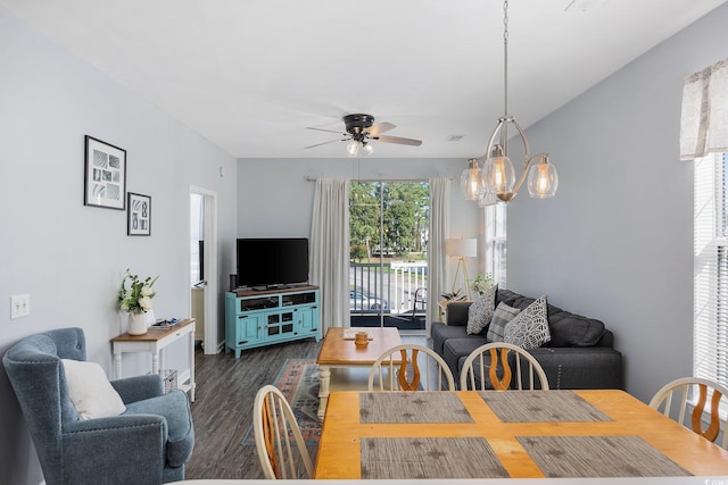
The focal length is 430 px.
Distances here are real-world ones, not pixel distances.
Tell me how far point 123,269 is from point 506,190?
2.82 meters

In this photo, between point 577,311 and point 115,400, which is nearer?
point 115,400

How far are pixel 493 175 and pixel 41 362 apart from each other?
2.13 meters

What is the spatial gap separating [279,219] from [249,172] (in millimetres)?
810

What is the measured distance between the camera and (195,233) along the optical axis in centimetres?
627

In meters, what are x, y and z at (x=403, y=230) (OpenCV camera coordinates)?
(0.58, -0.19, 6.41)

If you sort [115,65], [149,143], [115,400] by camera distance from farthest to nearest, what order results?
[149,143]
[115,65]
[115,400]

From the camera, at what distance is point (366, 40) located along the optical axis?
2514mm

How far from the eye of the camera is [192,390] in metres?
3.80

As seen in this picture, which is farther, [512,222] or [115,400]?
[512,222]

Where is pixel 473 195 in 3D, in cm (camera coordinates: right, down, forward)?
(54, -23, 212)

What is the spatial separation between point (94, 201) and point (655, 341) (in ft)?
12.1

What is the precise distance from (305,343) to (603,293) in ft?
12.3

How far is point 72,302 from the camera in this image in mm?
2645

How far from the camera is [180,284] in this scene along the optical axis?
4262 mm

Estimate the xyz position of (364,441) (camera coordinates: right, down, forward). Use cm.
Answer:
(0, 67, 146)

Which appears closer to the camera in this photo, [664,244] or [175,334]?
[664,244]

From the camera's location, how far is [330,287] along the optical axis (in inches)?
244

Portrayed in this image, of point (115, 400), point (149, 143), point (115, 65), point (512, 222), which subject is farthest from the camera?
point (512, 222)

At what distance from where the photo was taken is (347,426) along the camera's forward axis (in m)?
1.58

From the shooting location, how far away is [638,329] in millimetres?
2842

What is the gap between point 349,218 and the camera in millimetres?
6348

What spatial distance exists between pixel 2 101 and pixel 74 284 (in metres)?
1.09
